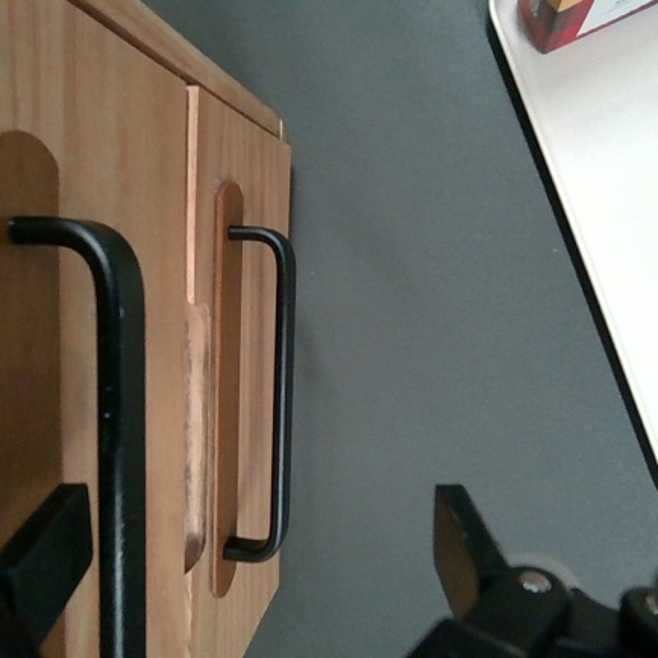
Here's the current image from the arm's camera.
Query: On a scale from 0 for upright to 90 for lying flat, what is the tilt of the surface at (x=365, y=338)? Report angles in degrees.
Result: 90°
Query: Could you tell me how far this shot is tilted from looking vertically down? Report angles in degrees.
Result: 14°
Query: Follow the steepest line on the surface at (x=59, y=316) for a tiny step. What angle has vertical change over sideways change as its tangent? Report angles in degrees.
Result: 90°
